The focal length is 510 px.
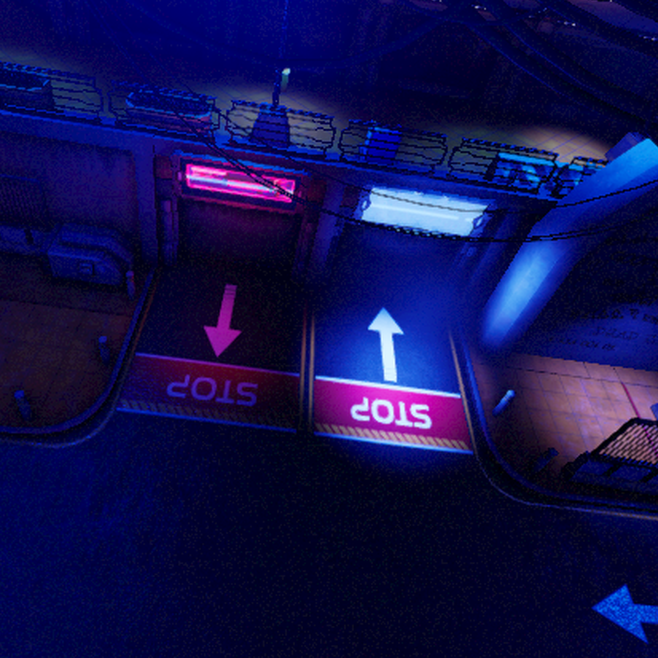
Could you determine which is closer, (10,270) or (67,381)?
(67,381)

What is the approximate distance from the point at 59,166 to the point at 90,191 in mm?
1056

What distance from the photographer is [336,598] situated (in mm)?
11394

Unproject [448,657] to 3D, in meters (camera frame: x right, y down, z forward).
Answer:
(2.35, 6.56, 11.19)

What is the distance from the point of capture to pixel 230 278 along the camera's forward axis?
658 inches

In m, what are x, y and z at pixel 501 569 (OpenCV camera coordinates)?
(3.87, 5.42, 12.56)

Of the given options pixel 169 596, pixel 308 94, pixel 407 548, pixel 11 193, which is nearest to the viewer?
pixel 169 596

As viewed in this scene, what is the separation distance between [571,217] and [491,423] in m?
5.91

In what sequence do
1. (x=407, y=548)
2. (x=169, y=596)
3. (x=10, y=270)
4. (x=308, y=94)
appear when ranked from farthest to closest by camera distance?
(x=308, y=94) → (x=10, y=270) → (x=407, y=548) → (x=169, y=596)

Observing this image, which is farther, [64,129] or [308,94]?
[308,94]

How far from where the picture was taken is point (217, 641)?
10419 millimetres

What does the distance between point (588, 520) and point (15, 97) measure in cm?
1831

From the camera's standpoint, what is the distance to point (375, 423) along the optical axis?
14.3 m

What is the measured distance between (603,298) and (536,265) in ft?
8.50

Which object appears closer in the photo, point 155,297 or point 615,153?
point 155,297

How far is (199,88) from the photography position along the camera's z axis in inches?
613

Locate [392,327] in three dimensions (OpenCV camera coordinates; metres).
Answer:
(2.00, -0.13, 16.75)

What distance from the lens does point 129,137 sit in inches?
498

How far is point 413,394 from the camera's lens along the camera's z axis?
15.2 m

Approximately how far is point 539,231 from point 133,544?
40.9 ft

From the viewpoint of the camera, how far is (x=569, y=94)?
7203 mm

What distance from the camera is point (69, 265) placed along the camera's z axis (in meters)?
14.3

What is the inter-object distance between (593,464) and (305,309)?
8824 mm
